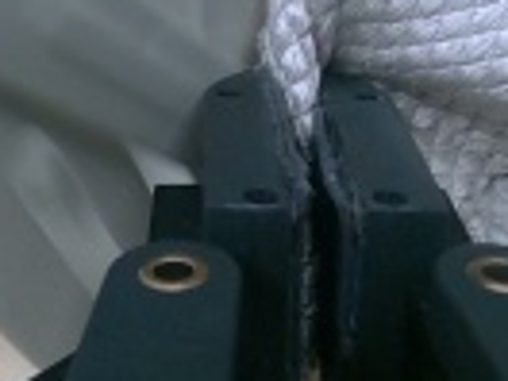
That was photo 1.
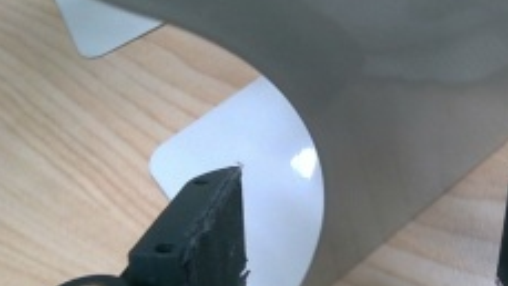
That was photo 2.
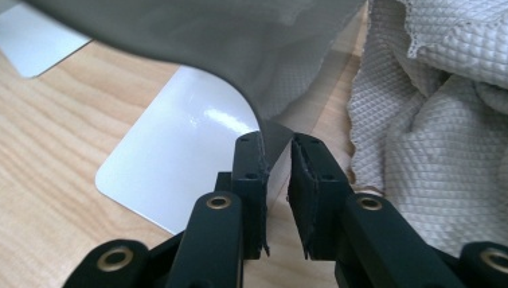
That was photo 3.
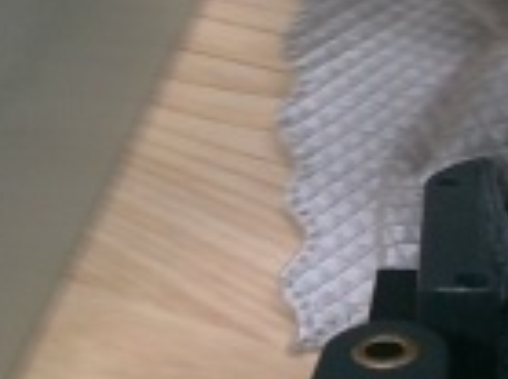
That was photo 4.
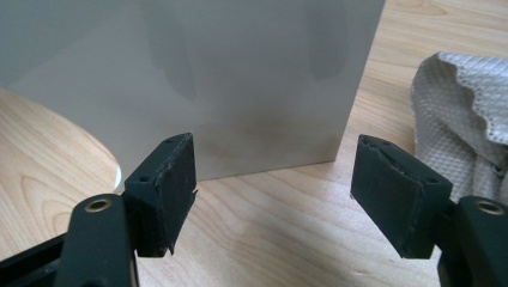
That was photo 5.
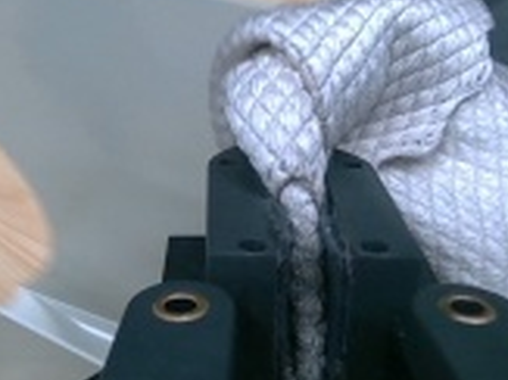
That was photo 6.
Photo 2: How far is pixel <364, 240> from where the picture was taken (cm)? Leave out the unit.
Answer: 13.2
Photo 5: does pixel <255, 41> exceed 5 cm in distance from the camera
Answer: Yes.
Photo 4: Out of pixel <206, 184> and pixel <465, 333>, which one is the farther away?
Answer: pixel <206, 184>
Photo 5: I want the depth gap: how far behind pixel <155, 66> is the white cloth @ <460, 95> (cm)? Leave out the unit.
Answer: 4.1
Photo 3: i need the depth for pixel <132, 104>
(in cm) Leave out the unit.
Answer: 16.6
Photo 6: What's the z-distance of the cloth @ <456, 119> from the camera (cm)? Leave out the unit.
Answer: 11.3
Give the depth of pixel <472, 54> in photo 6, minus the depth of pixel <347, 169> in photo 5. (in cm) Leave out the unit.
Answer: -4.0
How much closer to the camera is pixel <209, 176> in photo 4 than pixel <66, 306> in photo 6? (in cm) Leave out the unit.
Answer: 15.7
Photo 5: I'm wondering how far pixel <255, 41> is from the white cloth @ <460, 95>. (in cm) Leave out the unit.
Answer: 11.2
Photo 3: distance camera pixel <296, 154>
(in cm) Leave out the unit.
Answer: 9.8
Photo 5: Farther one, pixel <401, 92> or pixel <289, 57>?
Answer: pixel <401, 92>
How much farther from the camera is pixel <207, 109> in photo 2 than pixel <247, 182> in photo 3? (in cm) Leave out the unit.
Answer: 11.7
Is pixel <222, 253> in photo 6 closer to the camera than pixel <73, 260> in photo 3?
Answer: Yes.
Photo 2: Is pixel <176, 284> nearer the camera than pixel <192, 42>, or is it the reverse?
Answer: pixel <176, 284>
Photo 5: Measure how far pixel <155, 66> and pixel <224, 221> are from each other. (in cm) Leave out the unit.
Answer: 9.2
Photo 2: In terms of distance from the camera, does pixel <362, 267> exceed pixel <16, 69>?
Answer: No.
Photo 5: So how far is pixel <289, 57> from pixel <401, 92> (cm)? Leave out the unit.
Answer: 12.3
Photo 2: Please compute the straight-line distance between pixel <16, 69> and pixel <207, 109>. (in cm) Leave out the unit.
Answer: 10.4
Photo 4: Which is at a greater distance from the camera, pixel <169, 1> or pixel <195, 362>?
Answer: pixel <169, 1>
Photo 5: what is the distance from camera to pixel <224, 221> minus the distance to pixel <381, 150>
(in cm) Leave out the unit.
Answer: 5.9
